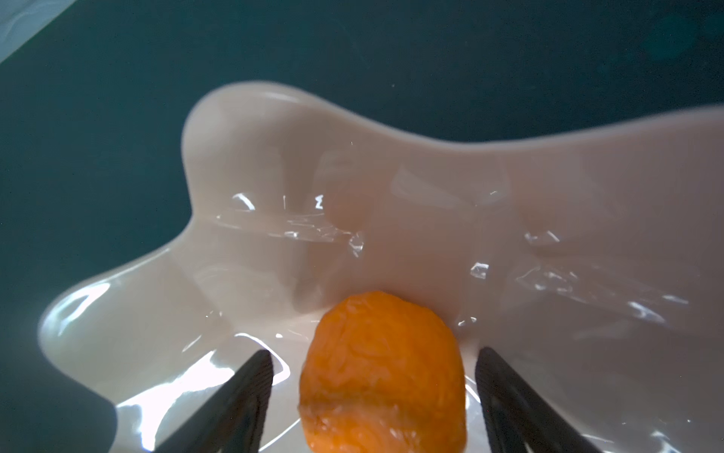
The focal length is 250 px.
[request] How far to the left or right of where the gripper is pointing is the orange fruit at [381, 372]? (in centimeters)
[reply] 0.4 to the right
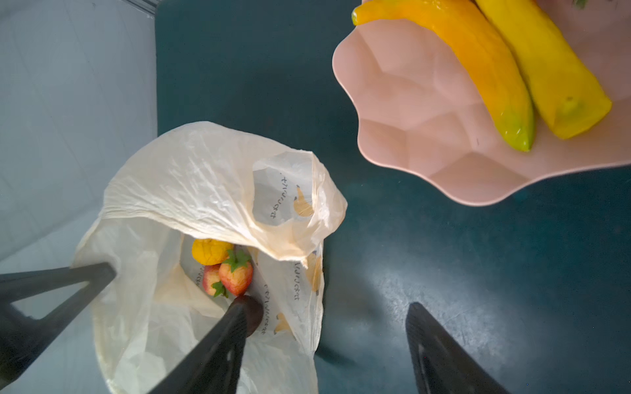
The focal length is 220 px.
[request] How far to the left or right of where the gripper is pointing is the yellow-orange fruit at [211, 250]? (in centimeters)
[reply] 18.7 to the left
